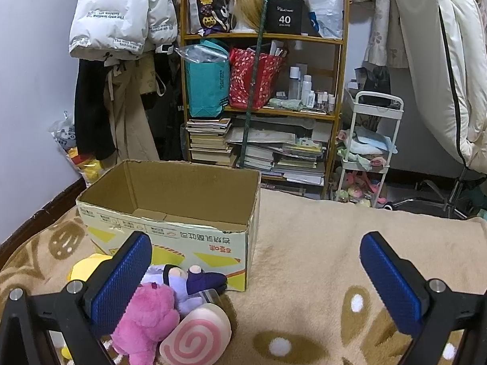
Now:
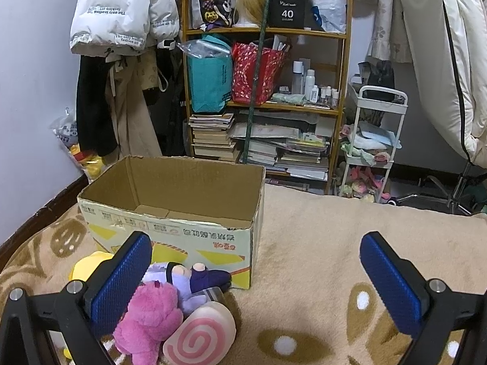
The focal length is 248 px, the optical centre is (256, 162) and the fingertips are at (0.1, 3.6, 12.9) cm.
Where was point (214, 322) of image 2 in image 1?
[210, 323]
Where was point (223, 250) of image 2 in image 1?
[219, 253]
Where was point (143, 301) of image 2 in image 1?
[141, 301]
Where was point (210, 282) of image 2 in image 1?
[206, 284]
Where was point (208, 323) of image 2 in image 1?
[204, 324]
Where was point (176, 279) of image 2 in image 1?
[172, 281]
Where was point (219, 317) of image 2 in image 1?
[215, 318]
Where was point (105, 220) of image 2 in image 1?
[104, 223]
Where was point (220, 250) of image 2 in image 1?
[216, 253]
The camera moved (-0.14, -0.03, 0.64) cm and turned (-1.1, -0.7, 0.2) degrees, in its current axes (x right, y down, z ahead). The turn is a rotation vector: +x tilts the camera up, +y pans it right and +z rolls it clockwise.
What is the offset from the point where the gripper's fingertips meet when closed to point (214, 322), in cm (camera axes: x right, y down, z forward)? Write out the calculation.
Match in image 1: (210, 323)
Lens distortion: too large to triangulate
Depth by eye ≈ 19.8 cm
Right of the camera ≈ -4.0 cm
Down from the camera ≈ 15.2 cm
From the fingertips = (right, down, depth) - fingertips = (-4.0, 15.2, 19.8) - (0.1, 3.6, 12.9) = (-4.1, 11.6, 6.9) cm
Between the fingers? no
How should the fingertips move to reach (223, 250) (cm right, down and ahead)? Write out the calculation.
Match in image 1: (219, 253)
Lens distortion: small
With the camera's turn undone = (219, 253) rotated by (1.1, 0.7, -0.2) degrees = (223, 248)
Parallax in y = 248 - 250 = -2 px, too small to triangulate
Depth by eye ≈ 26.3 cm
Right of the camera ≈ -3.6 cm
Down from the camera ≈ 9.8 cm
From the fingertips = (right, down, depth) - fingertips = (-3.6, 9.8, 26.3) - (0.1, 3.6, 12.9) = (-3.7, 6.2, 13.4) cm
Between the fingers? no
